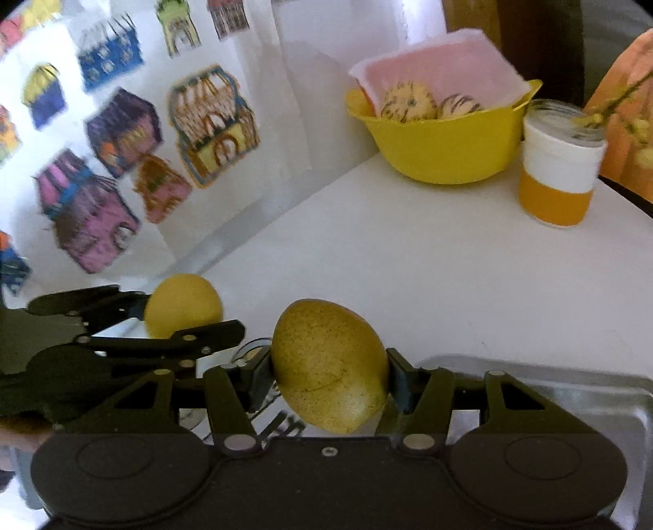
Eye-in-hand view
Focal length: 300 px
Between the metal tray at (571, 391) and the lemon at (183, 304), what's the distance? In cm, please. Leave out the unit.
23.9
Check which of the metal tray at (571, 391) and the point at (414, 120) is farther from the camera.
point at (414, 120)
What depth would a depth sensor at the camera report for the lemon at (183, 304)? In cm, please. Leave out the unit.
16.3
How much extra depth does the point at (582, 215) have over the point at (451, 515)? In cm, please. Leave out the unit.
18.0
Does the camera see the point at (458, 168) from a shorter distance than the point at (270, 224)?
Yes
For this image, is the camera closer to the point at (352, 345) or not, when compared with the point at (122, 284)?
Yes
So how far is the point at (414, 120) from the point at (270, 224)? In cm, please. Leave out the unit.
18.7
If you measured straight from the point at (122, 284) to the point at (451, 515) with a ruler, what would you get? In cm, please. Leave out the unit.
28.4
